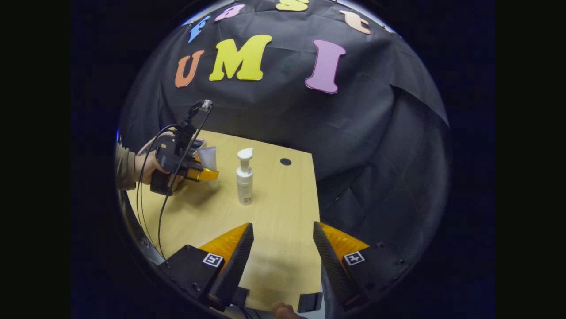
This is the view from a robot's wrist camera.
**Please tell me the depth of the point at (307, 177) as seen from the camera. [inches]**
24.4 inches

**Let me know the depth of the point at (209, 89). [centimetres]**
59.4 centimetres

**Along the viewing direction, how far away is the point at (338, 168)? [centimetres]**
87.9 centimetres

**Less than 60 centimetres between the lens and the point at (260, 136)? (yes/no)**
no

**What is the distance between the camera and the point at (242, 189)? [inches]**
15.1 inches

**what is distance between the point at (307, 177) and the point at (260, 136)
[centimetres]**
38.4 centimetres

